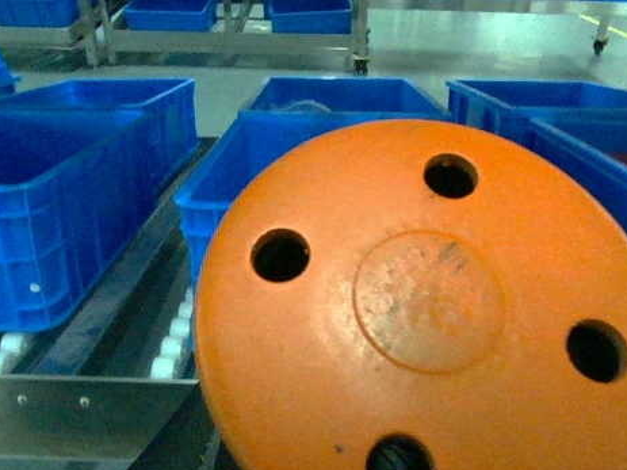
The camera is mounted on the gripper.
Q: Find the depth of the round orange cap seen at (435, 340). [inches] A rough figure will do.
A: Somewhere near 3 in.
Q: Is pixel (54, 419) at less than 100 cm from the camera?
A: yes
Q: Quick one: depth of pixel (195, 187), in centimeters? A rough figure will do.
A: I'd estimate 52 cm.
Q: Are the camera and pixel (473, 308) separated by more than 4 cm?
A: yes
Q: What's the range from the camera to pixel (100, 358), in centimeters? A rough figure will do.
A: Maybe 54 cm.
